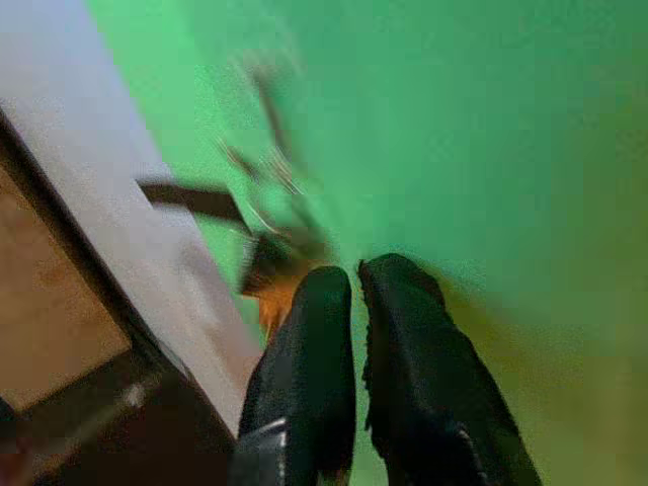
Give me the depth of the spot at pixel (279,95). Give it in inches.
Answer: 3.7 inches
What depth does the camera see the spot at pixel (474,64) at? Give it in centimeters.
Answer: 6.1 centimeters
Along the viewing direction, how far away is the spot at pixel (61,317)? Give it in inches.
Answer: 22.4 inches
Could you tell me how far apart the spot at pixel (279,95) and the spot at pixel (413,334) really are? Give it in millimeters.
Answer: 60 millimeters
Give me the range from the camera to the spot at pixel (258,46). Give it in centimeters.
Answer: 8.8 centimeters
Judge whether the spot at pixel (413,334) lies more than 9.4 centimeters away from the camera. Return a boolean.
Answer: False
